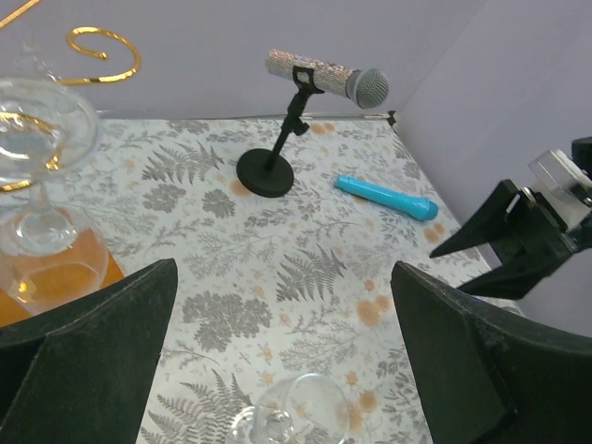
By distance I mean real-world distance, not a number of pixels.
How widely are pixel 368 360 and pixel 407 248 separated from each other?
0.269 metres

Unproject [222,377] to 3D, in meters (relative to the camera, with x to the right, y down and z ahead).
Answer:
(-0.097, 0.204, 0.478)

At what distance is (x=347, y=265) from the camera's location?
66.8 centimetres

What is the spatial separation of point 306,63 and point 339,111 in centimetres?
42.1

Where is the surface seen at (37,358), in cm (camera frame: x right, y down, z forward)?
(-4.8, 2.6, 6.7)

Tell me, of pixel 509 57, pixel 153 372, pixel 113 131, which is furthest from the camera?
pixel 509 57

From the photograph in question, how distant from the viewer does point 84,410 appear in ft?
0.269

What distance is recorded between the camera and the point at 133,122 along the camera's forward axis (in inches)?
26.24

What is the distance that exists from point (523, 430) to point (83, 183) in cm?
62.2

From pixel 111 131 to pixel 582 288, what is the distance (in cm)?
94.2

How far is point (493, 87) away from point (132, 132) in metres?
0.773

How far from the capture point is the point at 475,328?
8.5 cm

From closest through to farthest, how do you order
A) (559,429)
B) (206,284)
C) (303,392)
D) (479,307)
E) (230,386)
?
(559,429) < (479,307) < (230,386) < (303,392) < (206,284)

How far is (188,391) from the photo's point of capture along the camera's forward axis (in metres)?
0.453

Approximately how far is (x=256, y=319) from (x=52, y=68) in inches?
19.56

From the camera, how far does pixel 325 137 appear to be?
0.866 metres

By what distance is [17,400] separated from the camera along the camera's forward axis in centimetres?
6.2

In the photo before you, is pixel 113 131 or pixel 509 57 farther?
pixel 509 57

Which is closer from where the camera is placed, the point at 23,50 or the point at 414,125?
the point at 23,50

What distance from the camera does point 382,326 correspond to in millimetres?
623

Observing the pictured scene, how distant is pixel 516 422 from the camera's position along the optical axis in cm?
7.1

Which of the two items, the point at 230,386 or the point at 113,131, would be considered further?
the point at 113,131

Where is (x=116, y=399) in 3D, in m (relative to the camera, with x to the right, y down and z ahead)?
(-0.049, 0.048, 0.098)
